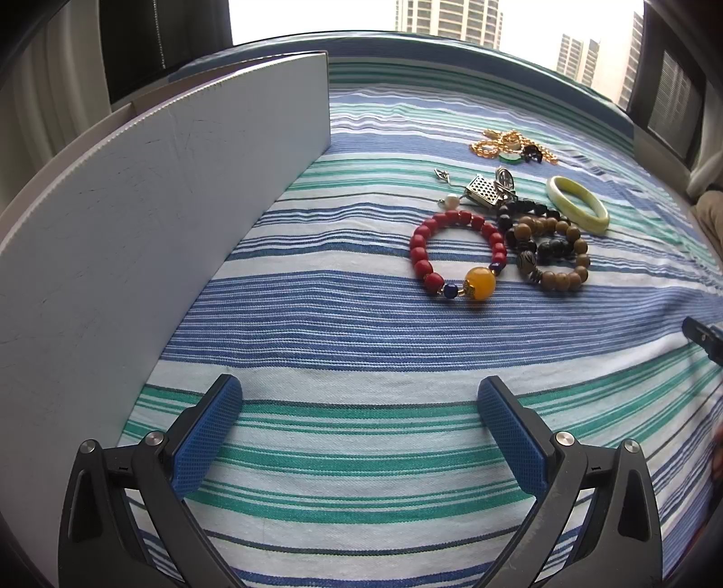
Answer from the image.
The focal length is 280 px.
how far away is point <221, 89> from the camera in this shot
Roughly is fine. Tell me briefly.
Measured from the camera, point <221, 89> is 10 centimetres away.
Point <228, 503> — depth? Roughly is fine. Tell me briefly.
Looking through the camera, point <228, 503> is about 8 centimetres away.
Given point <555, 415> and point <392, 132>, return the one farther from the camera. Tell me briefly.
Between point <555, 415> and point <392, 132>, the greater distance from the camera belongs to point <392, 132>.
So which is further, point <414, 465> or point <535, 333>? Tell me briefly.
Comparing point <414, 465> with point <535, 333>, the object at greater depth is point <535, 333>.
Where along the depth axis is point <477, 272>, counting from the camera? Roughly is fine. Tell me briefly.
The z-distance from the camera to point <477, 272> is 13 centimetres.
